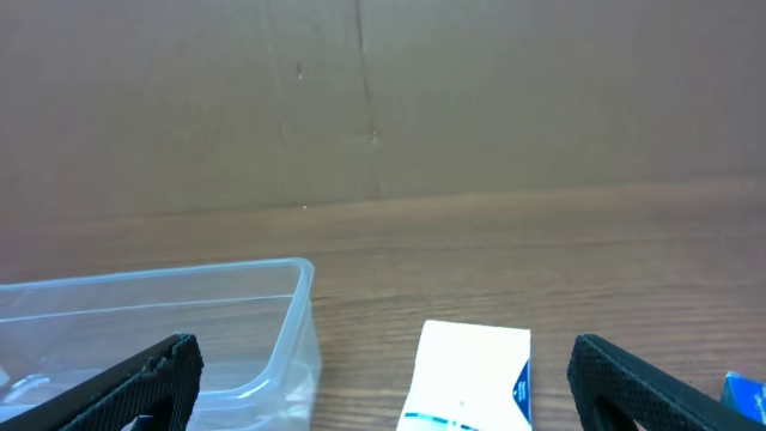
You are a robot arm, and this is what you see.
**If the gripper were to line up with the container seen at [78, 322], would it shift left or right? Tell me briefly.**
Left!

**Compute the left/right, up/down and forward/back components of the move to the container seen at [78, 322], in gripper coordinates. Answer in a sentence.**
Go 303 mm to the left, 187 mm down and 230 mm forward.

